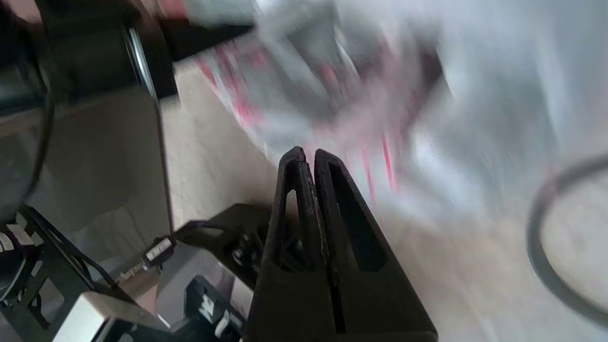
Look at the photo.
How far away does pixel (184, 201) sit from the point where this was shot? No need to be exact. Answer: 110 cm.
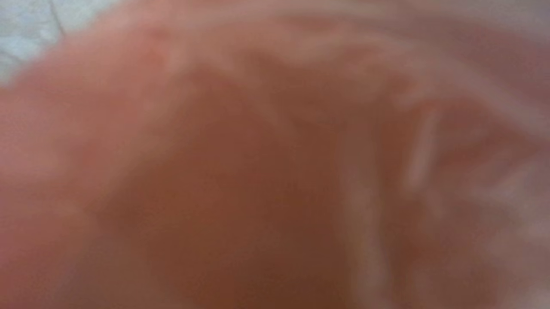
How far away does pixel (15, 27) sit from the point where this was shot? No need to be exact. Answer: 30 cm.
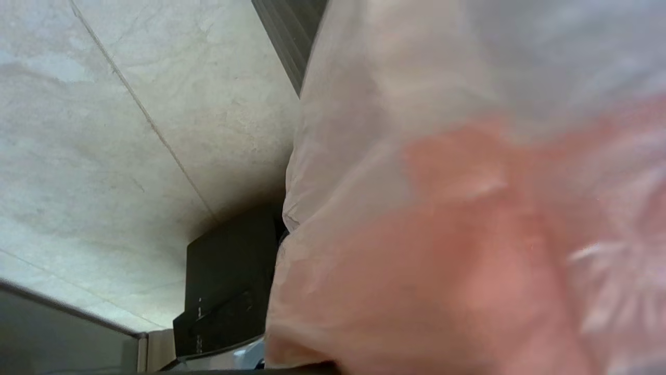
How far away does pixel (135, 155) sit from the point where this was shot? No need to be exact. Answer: 43 cm.
